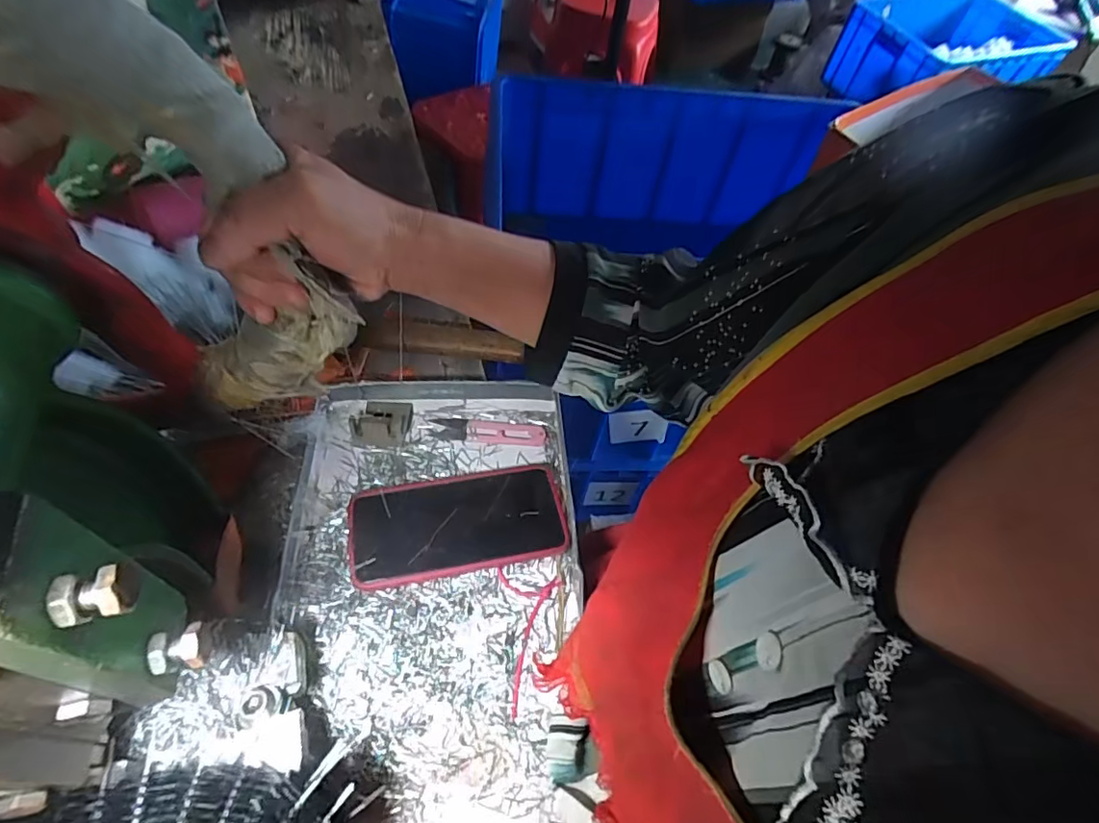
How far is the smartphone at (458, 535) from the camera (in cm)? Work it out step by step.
Edge pixels: (347, 543), (564, 509)
Physical size parallel to the image plane ~ 16.9 cm
Apparent size = sqrt((564 - 347)**2 + (543 - 509)**2) = 220 px
Focal length ~ 550 px
Distance from the camera = focal length * physical size / apparent size = 550 * 16.9 / 220 = 42.2 cm
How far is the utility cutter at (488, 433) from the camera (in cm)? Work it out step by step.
Edge pixels: (434, 428), (547, 437)
Physical size parallel to the image plane ~ 10.1 cm
Apparent size = sqrt((547 - 434)**2 + (437 - 428)**2) = 113 px
Distance from the camera = focal length * physical size / apparent size = 550 * 10.1 / 113 = 49.2 cm
